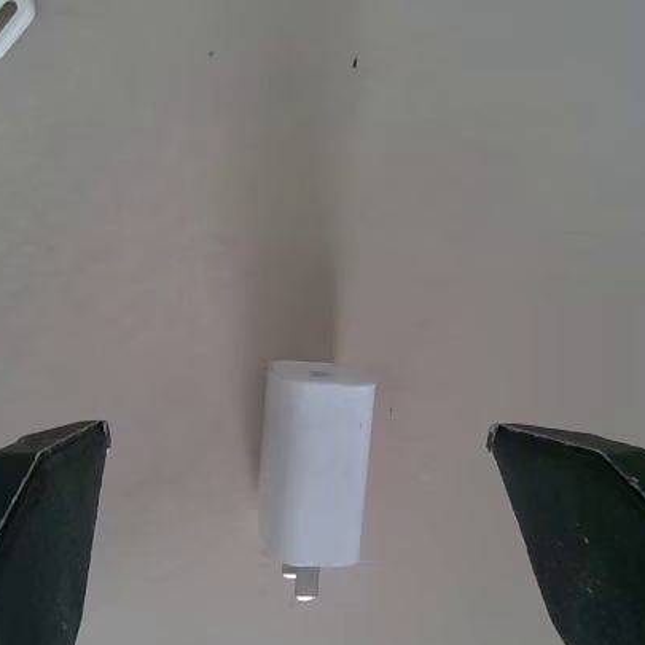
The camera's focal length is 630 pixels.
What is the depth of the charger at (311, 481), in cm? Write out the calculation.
True span ~ 2.7 cm
Opposite edges: (259, 477), (366, 486)
Apparent span = sqrt((366 - 259)**2 + (486 - 477)**2) = 107 px
Distance from the camera = focal length * true span / apparent span = 630 * 2.7 / 107 = 15.9 cm
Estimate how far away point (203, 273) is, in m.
0.171
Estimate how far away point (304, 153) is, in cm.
17.0
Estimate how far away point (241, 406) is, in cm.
17.6
